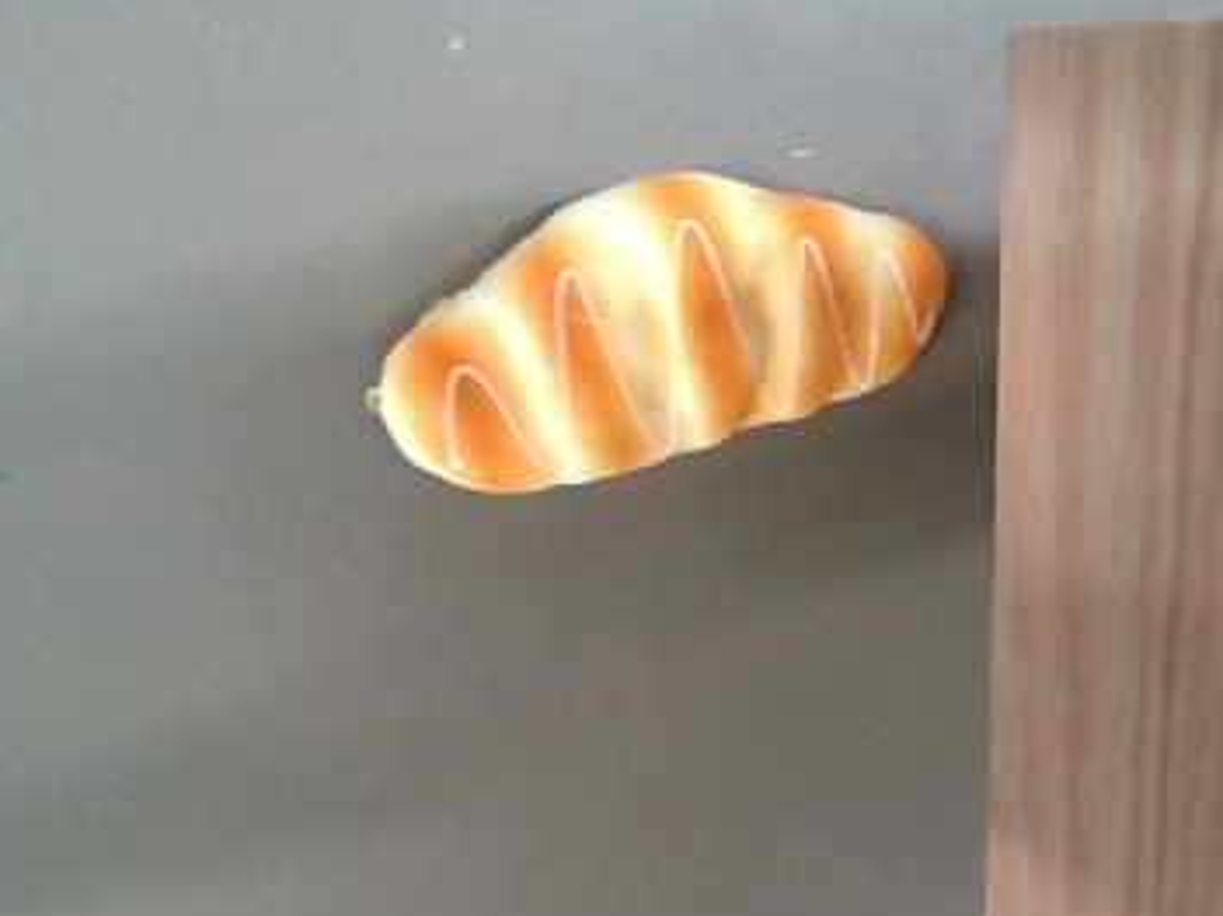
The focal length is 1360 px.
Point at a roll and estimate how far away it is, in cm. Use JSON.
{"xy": [660, 332], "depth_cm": 29.7}
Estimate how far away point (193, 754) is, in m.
0.338
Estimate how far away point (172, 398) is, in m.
0.307
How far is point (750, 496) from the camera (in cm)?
36.1
